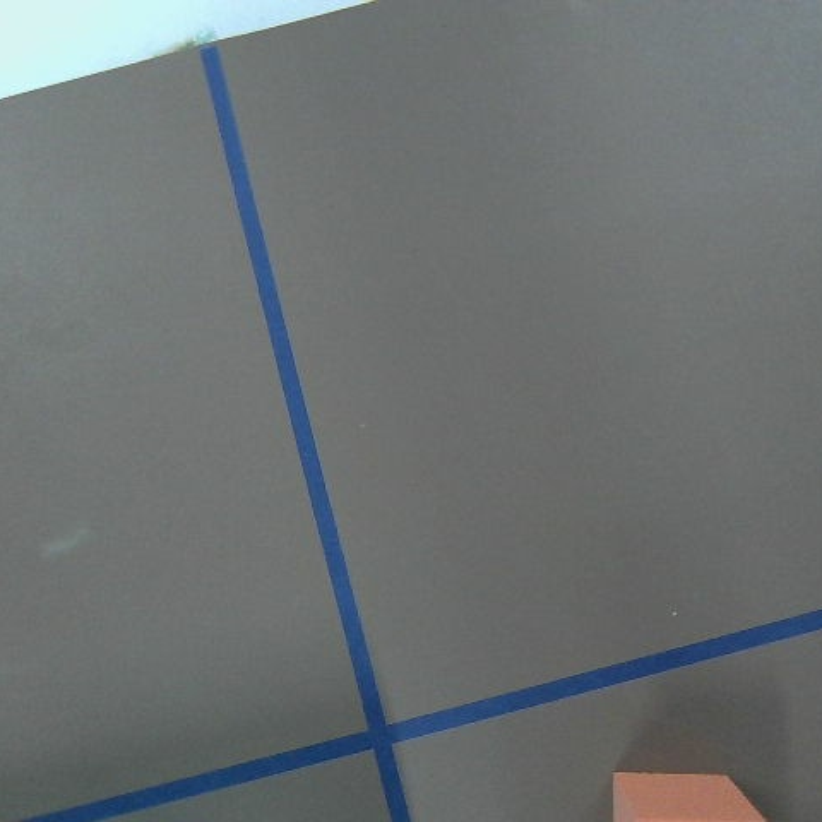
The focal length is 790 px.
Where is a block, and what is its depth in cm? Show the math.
Position in the image: (644, 797)
Opposite edges: (613, 797), (745, 797)
Apparent size = 745 - 613 = 132 px
Real size ≈ 6.4 cm
Distance from the camera = focal length * real size / apparent size = 790 * 6.4 / 132 = 38.3 cm
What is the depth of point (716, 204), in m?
0.447
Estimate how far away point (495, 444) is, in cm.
43.6
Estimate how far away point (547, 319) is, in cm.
44.2
